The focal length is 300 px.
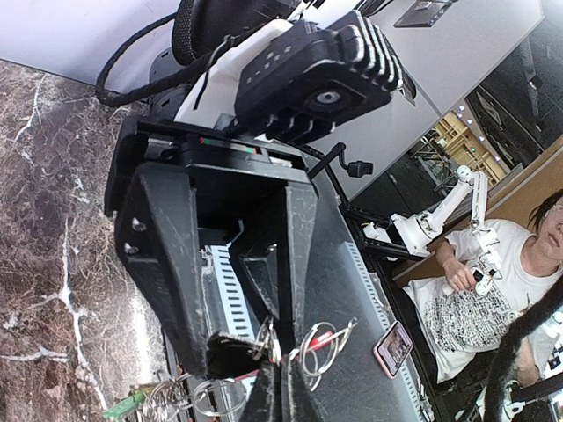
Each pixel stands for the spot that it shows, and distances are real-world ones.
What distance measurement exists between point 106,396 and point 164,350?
0.087 metres

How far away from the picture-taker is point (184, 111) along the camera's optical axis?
5.67 inches

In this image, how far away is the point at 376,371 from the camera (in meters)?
0.482

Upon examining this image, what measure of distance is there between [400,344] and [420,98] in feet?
3.244

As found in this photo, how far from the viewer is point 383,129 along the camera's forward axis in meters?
1.173

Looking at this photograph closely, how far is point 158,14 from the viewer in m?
0.471

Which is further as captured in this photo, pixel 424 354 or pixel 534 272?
pixel 424 354

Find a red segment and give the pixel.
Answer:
[322,339]

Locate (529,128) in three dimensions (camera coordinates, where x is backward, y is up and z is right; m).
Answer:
(-3.437, 1.312, 4.002)

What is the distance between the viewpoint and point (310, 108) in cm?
10.5

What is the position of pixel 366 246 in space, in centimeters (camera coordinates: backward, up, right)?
(-71.4, -8.3, 22.5)

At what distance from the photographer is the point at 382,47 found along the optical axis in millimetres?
86

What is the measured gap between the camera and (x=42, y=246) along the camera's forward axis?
26.8 cm

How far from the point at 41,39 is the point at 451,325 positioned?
4.030 ft

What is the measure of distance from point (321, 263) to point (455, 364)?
0.611 m

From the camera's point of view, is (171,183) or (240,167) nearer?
(171,183)

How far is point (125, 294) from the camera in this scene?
308 mm

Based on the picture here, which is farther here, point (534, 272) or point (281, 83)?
point (534, 272)
